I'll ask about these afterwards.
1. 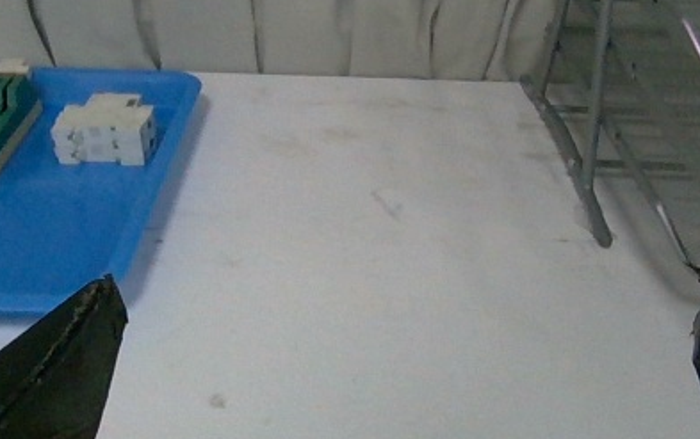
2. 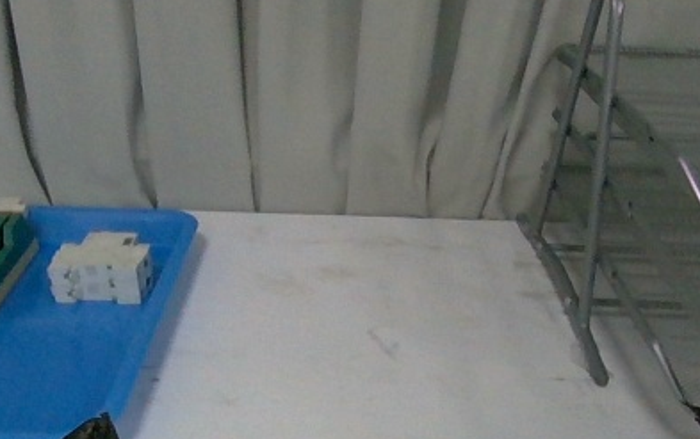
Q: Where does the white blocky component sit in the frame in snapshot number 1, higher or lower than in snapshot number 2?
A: higher
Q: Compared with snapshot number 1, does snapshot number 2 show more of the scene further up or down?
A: up
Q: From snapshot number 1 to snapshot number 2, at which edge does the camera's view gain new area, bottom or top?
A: top
